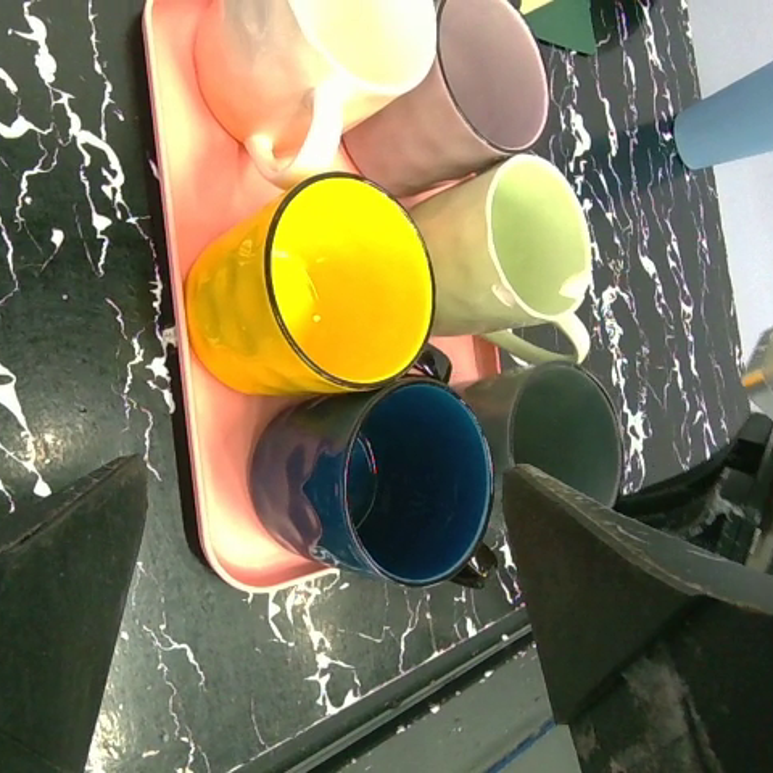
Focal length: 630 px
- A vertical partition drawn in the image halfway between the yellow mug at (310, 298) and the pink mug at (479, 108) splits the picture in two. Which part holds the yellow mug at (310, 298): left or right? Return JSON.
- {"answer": "left"}
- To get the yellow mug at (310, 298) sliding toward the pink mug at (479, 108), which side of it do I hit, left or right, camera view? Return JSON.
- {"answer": "left"}
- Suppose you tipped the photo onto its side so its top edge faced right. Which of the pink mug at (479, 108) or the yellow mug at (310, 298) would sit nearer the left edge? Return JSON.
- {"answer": "the yellow mug"}
